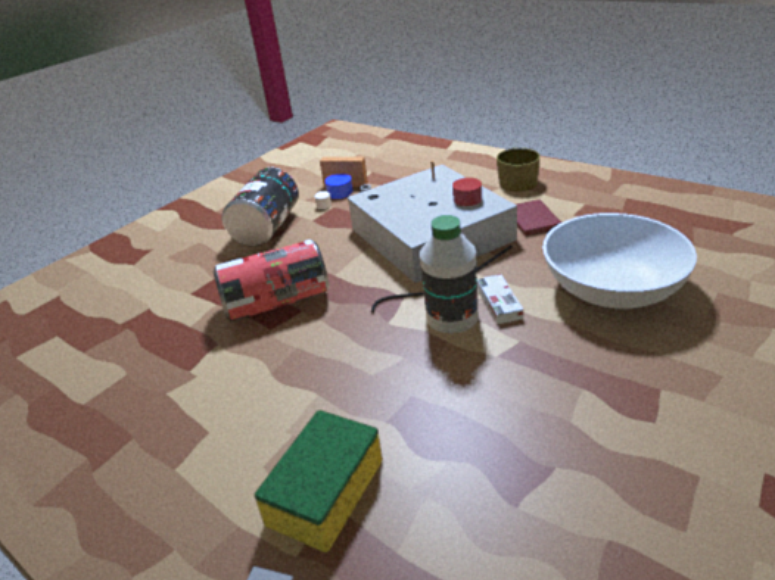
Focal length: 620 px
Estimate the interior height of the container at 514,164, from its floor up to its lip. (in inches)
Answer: Roughly 1.5 inches.
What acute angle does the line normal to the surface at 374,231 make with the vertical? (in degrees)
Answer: Roughly 90°.
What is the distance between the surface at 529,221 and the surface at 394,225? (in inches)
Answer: Roughly 7.4 inches.
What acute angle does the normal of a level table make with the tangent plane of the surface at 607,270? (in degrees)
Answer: Roughly 88°.
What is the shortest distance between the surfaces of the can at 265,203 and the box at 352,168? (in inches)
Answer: Roughly 3.1 inches.
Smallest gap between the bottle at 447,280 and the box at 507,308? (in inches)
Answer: Roughly 0.5 inches.
